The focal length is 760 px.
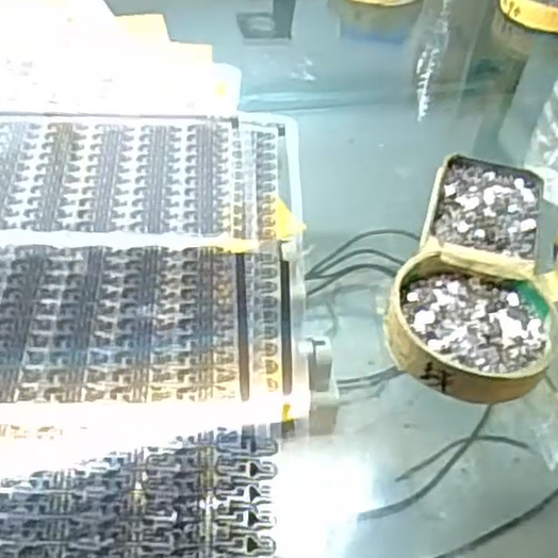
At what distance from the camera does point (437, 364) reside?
13.92 inches

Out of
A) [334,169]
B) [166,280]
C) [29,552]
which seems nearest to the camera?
[29,552]

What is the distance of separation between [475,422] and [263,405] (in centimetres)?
27.3

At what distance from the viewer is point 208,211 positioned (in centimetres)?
42.0

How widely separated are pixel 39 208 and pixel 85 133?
72 mm

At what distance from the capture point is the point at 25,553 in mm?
284

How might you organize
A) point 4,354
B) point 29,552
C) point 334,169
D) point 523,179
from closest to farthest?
point 29,552 < point 4,354 < point 523,179 < point 334,169

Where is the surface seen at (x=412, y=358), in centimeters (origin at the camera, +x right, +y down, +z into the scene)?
(6.3, 3.7, 36.0)

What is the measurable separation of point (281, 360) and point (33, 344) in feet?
0.38

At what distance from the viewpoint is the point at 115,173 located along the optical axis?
438 millimetres

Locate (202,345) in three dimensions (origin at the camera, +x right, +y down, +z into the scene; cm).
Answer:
(-3.6, 3.1, 35.1)

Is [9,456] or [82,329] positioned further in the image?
[82,329]

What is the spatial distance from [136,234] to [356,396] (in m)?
0.24

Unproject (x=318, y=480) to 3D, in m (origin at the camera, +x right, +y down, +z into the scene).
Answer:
(0.027, 0.134, 0.505)

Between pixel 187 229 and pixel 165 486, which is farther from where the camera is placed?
pixel 187 229

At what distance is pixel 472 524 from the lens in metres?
0.51

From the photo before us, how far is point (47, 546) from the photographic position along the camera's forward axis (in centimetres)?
28.6

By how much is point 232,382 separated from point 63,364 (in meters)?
0.08

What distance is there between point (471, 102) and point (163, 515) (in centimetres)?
74.4

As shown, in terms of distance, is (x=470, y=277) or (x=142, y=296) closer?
(x=142, y=296)

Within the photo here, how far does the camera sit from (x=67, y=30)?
54.2cm

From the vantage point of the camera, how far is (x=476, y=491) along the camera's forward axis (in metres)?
0.52

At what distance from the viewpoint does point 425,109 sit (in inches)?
32.27
